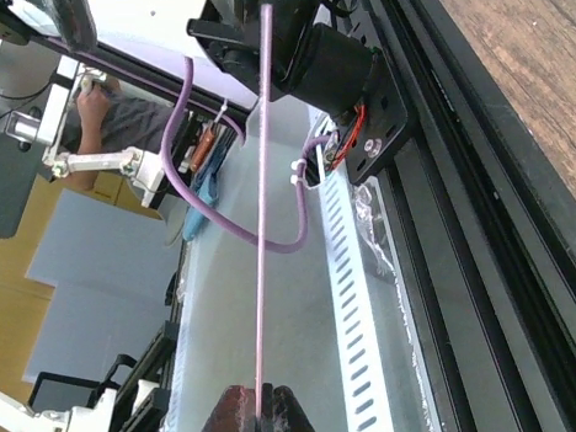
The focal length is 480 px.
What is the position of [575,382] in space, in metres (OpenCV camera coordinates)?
(0.113, 0.065, 0.193)

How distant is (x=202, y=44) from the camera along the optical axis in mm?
365

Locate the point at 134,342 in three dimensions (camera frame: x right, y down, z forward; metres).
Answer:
(-1.064, 0.880, 3.221)

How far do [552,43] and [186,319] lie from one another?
0.58 m

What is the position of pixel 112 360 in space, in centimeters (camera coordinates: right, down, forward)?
(-118.4, 97.2, 311.2)

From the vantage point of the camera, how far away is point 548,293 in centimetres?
21.6

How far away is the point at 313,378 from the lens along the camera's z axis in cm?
34.2

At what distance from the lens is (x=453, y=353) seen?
0.25 m

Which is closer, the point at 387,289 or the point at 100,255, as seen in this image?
the point at 387,289

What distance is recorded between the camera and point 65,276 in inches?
127.10

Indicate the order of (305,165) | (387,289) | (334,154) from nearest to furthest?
(387,289), (334,154), (305,165)

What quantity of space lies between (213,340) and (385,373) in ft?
1.07

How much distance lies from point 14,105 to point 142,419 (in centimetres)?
56.1

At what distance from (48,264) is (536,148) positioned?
3490mm

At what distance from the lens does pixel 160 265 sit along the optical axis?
139.27 inches

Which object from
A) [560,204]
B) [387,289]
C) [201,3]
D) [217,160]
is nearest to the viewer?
[560,204]

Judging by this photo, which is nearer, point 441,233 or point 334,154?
point 441,233

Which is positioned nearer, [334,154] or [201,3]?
[201,3]

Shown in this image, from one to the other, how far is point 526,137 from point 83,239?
3.53 meters

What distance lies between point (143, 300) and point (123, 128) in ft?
7.27

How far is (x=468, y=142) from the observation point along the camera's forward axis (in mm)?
300

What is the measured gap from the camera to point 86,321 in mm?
3154

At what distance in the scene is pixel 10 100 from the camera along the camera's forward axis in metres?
0.79
